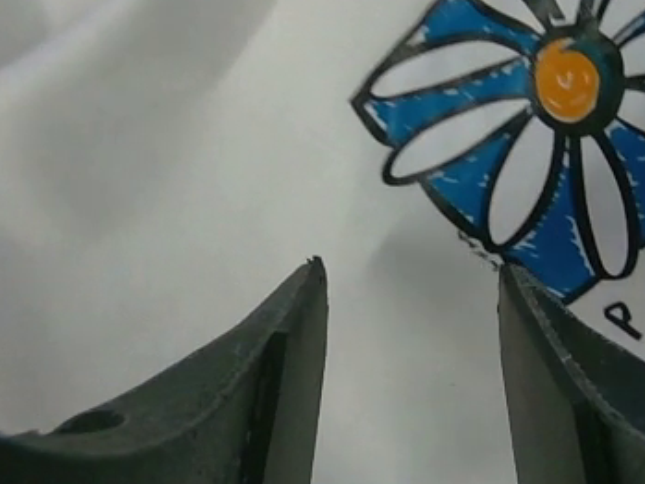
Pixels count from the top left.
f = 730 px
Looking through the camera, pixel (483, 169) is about 0.155 metres away.
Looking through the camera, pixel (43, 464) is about 0.045 metres away.
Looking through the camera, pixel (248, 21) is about 0.168 metres away.
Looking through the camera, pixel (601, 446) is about 0.063 metres away.
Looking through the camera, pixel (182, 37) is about 0.175 metres away.
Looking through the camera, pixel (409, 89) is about 0.157 metres away.
